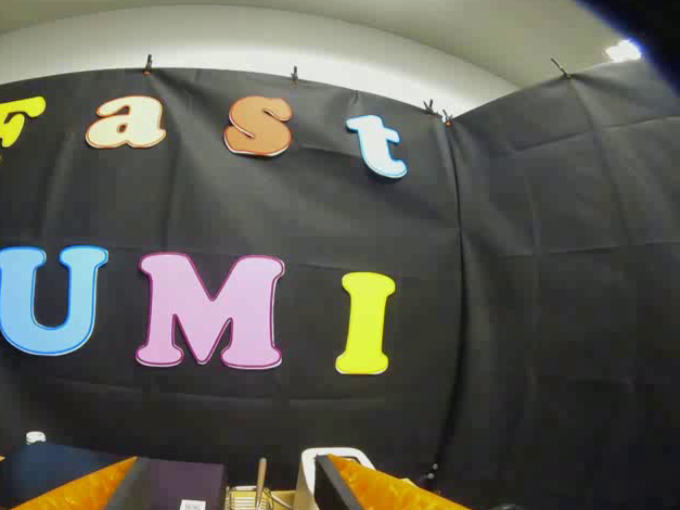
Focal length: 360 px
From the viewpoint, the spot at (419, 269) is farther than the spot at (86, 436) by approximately 0.492 m.
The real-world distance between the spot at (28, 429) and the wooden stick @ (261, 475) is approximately 0.638 m.
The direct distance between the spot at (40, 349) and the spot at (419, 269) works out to 1.089 m.
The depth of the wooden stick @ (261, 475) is 0.511 m.
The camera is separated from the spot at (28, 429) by 0.521 m.
